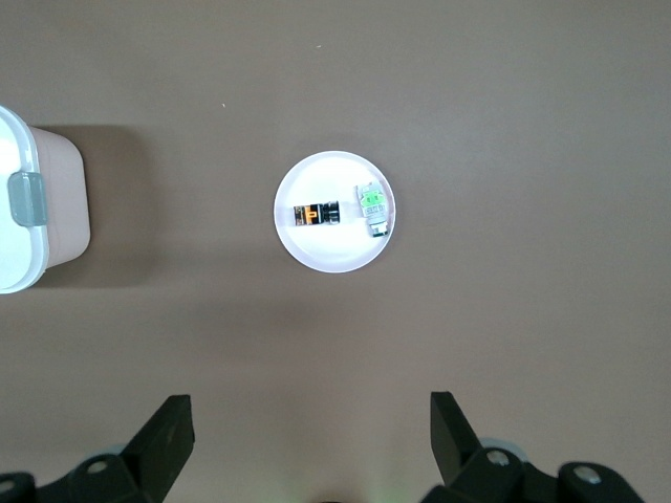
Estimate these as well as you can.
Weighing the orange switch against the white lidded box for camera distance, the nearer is the white lidded box.
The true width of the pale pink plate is 0.18 m.
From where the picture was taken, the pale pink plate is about 0.64 m away.
